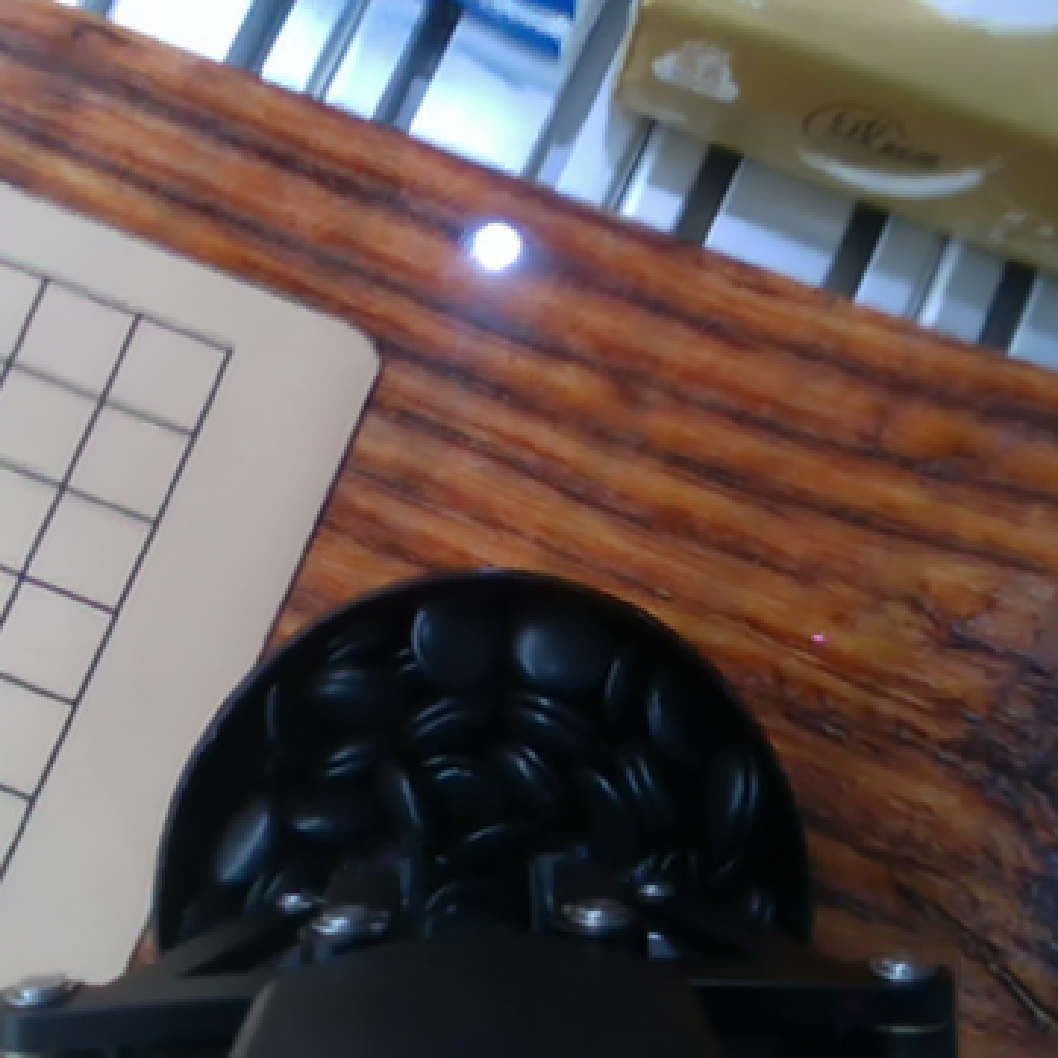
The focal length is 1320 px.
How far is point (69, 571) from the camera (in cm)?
31.1
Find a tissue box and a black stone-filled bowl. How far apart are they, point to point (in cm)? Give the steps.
Tissue box: pixel (1027, 119), depth: about 28.1 cm
Black stone-filled bowl: pixel (483, 724), depth: about 27.0 cm
Offset across the image: about 17.0 cm
Depth offset = 28.1 - 27.0 = 1.1 cm
Total distance = sqrt(offset across the image^2 + depth offset^2) = sqrt(17.0^2 + 1.1^2) = 17.0 cm
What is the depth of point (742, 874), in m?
0.27
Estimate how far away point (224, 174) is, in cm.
32.8
